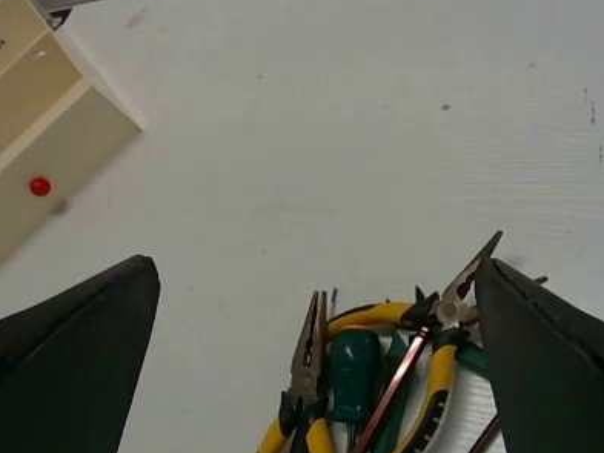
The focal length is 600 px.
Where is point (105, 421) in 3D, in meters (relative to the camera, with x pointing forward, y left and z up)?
(0.123, 0.039, -0.039)

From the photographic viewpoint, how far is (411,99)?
1.625 ft

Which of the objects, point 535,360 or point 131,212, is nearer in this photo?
point 535,360

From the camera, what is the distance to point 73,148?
62.0cm

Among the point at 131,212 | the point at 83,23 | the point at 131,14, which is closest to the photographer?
the point at 131,212

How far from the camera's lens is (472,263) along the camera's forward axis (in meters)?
0.37

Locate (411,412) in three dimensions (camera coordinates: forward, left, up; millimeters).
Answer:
(373, -68, -115)

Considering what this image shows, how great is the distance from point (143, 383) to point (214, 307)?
0.263 feet

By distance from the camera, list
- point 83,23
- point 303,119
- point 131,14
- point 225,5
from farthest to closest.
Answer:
point 83,23
point 131,14
point 225,5
point 303,119

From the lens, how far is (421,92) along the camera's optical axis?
1.616 ft

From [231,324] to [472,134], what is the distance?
0.775 feet

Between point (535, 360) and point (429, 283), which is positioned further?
point (429, 283)

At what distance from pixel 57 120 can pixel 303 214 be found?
27.4 cm

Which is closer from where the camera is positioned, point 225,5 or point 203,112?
point 203,112

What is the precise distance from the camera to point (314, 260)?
465 millimetres

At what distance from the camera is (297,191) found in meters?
0.51

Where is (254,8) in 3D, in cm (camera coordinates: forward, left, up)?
(66.3, 5.2, 24.2)

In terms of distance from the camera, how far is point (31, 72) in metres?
0.71

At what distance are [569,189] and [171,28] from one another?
0.52m

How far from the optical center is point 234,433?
427 millimetres

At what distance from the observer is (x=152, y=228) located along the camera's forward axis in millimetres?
569

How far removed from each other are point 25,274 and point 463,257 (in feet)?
1.47

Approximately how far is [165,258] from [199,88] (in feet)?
0.66
